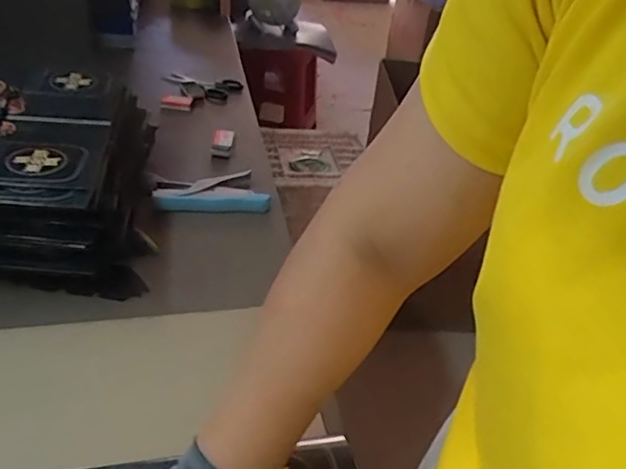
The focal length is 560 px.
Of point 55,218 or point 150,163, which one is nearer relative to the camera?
point 55,218

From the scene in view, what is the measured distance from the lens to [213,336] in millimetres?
574

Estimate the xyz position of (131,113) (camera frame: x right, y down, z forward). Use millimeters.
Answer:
(-245, -164, 759)

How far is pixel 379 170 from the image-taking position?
0.34 meters

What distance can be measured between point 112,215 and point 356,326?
12.82 inches

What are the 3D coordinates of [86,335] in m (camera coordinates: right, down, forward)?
(-0.218, 0.098, 0.542)

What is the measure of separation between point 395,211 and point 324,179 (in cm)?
98.1

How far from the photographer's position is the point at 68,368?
0.52 meters

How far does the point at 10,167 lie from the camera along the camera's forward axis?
541 mm

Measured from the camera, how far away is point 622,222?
0.616 feet

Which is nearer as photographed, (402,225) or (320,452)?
(402,225)

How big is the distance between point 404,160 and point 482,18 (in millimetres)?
95

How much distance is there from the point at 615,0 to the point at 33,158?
0.53m

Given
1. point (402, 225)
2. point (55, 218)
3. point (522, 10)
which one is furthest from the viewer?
point (55, 218)

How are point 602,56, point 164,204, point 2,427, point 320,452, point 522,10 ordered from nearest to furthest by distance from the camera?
point 602,56
point 522,10
point 320,452
point 2,427
point 164,204

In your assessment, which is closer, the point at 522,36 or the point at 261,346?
the point at 522,36

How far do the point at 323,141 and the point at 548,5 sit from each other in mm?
1253

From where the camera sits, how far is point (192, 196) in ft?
2.38

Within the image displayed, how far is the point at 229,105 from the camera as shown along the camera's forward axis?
988 mm

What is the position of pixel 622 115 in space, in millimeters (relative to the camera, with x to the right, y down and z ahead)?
(103, -40, 187)

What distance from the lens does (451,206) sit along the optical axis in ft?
1.11

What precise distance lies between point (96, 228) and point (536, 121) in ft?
1.51

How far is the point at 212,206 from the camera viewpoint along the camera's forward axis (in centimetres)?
72.7
